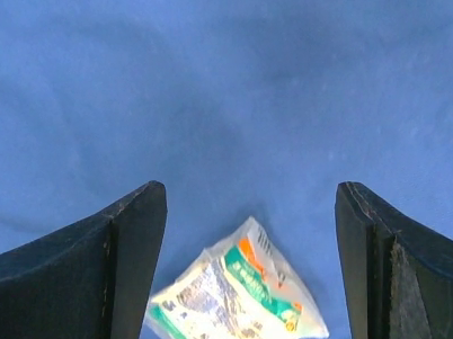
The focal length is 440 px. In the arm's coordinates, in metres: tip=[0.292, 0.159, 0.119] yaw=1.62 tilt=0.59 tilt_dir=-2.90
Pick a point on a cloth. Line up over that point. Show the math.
Cloth: at (246, 36)
Spot straight below the gripper: (275, 119)
Error right in the picture ≈ -0.016 m
Error up in the picture ≈ 0.043 m
Picture right, in the arm's axes = (cos(yaw), sin(yaw)) = (cos(1.62), sin(1.62)) = (-0.049, 0.999)
Picture up, in the arm's axes = (-sin(yaw), cos(yaw)) = (-0.999, -0.049)
Move = error right · picture right + error up · picture up = -0.016 · (-0.049, 0.999) + 0.043 · (-0.999, -0.049) = (-0.042, -0.018) m
New position = tip + move = (0.292, 0.159) + (-0.042, -0.018) = (0.250, 0.141) m
Distance to move = √((-0.042)² + (-0.018)²) = 0.046 m
Already lined up (within 0.02 m)? 0.046 ≥ 0.02, so no
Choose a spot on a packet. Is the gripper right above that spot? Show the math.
Packet: at (239, 309)
Spot straight below the gripper: (275, 119)
Error right in the picture ≈ -0.017 m
Error up in the picture ≈ -0.110 m
Picture right, in the arm's axes = (cos(yaw), sin(yaw)) = (cos(1.62), sin(1.62)) = (-0.049, 0.999)
Picture up, in the arm's axes = (-sin(yaw), cos(yaw)) = (-0.999, -0.049)
Move = error right · picture right + error up · picture up = -0.017 · (-0.049, 0.999) + (-0.110) · (-0.999, -0.049) = (0.111, -0.012) m
New position = tip + move = (0.292, 0.159) + (0.111, -0.012) = (0.403, 0.147) m
Distance to move = √(0.111² + (-0.012)²) = 0.112 m
Lined up (within 0.02 m)? 0.112 ≥ 0.02, so no
